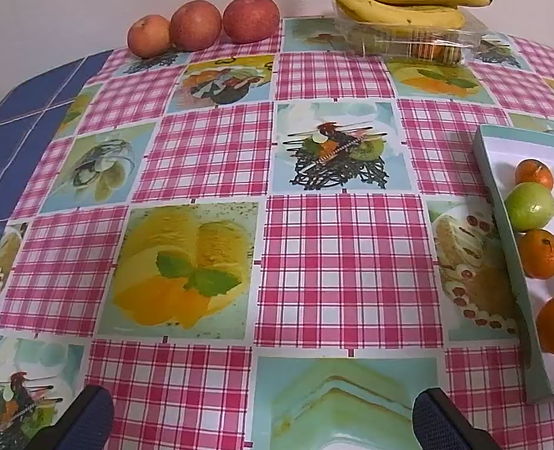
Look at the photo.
1. i need the depth for pixel (485, 88)
Answer in mm.
353 millimeters
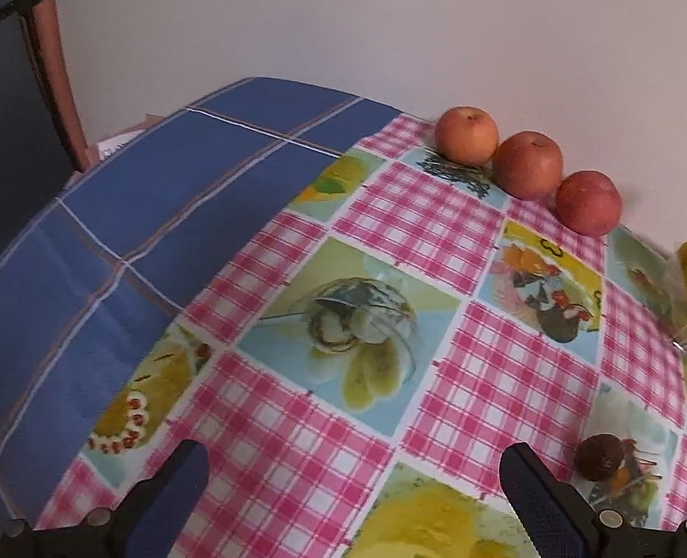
2. i need the depth for pixel (343, 548)
Answer in mm.
148 millimeters
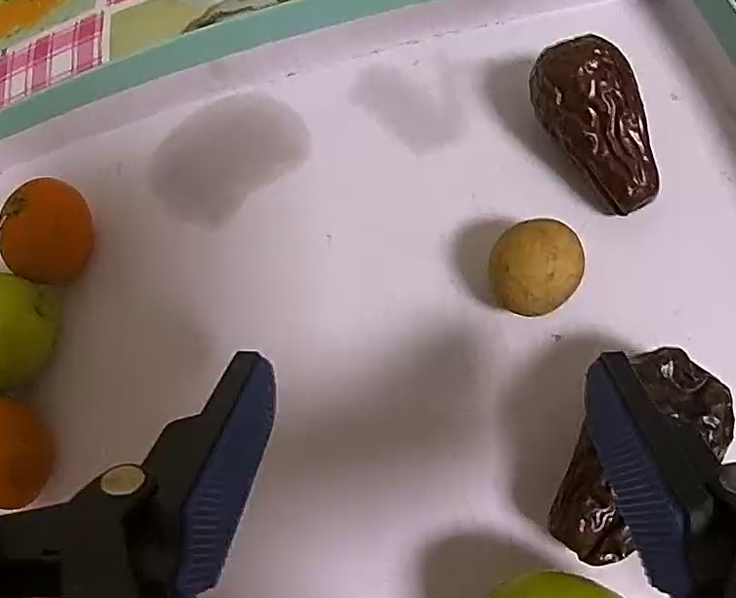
3. i need the depth for pixel (154, 92)
Answer in mm.
204 millimeters
